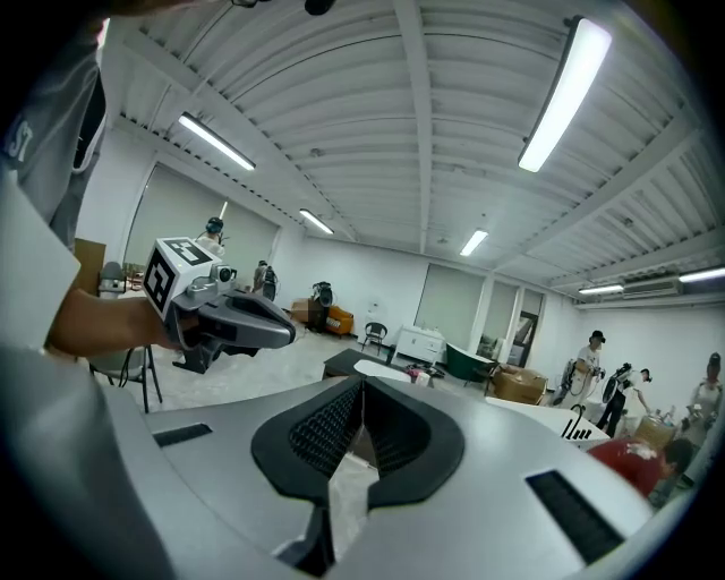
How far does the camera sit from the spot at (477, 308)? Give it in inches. 160.4
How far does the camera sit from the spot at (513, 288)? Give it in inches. 150.1
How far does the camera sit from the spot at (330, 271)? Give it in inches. 202.8
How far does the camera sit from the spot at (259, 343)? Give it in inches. 6.5
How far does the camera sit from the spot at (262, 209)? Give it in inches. 149.6
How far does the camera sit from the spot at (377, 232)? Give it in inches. 168.1
